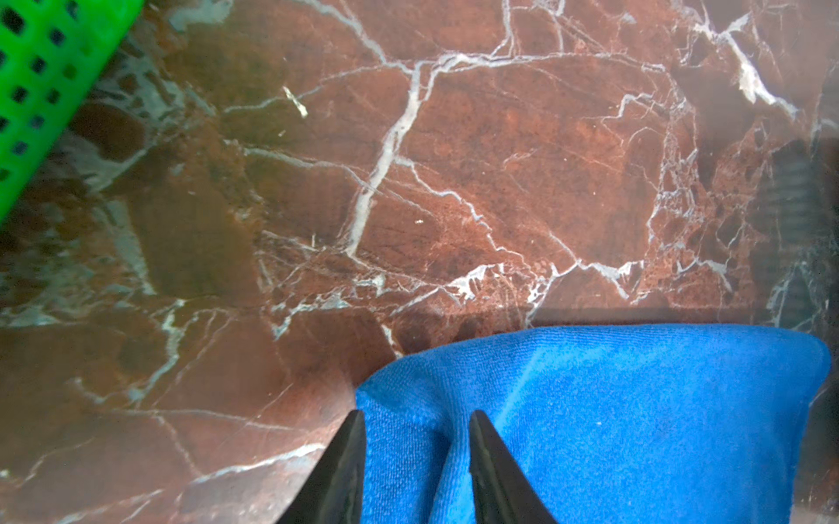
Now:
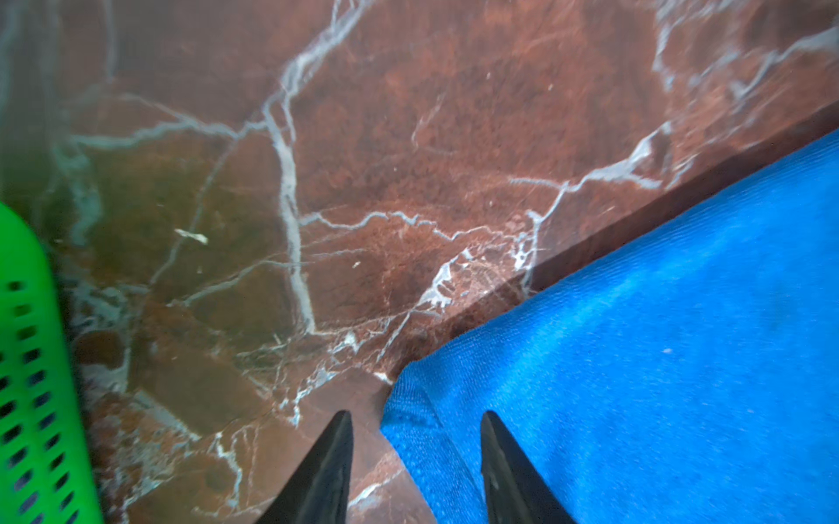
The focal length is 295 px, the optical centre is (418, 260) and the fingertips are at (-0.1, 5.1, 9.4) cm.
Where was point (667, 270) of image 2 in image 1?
[619, 358]
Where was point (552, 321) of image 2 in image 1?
[544, 352]
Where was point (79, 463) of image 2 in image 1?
out of view
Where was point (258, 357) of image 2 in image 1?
[283, 246]
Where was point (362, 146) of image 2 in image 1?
[469, 141]
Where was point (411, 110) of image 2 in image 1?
[512, 143]
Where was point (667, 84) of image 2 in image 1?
[649, 238]
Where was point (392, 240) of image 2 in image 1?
[455, 221]
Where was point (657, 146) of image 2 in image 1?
[634, 272]
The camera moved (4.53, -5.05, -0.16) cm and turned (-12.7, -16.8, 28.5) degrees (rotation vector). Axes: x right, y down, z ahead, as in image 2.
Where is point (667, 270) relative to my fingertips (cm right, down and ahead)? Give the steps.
In image 1: (619, 358)
Lens distortion: small
Without the rotation = (619, 358) rotated by (12.7, 16.8, -28.5) degrees = (792, 147)
Parallax in x = 792 - 667 = 125 px
Pixels from centre = 792 - 418 = 374 px
Depth = (focal length * move right - pixels from centre * move ahead) / parallax = (295 * 4.53 - 374 * (-0.16)) / 125 = (1336.35 - (-59.84)) / 125 = 1396.19 / 125 = 11.2 cm
Right of the camera = (x - centre x) * depth / focal length = (667 - 418) * 11.2 / 295 = 9.5 cm
Down from the camera = (y - centre y) * depth / focal length = (270 - 260) * 11.2 / 295 = 0.4 cm
Offset = (right, down, depth) - fingertips = (9.5, 0.4, 11.2) - (-0.1, 5.1, 9.4) = (9.6, -4.7, 1.8) cm
Would closing now pinch that exact spot? no
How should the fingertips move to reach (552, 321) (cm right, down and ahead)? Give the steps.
In image 1: (544, 352)
Lens distortion: small
Without the rotation = (544, 352) rotated by (12.7, 16.8, -28.5) degrees = (677, 191)
Parallax in y = 191 - 321 = -130 px
Pixels from centre = 191 - 260 = -69 px
Depth = (focal length * move down - pixels from centre * move ahead) / parallax = (295 * (-5.05) - (-69) * (-0.16)) / (-130) = (-1489.75 - 11.04) / (-130) = -1500.79 / (-130) = 11.5 cm
Right of the camera ≈ 5.2 cm
Down from the camera ≈ 2.2 cm
Offset = (right, down, depth) - fingertips = (5.2, 2.2, 11.5) - (-0.1, 5.1, 9.4) = (5.3, -2.9, 2.1) cm
Would closing now pinch that exact spot? no
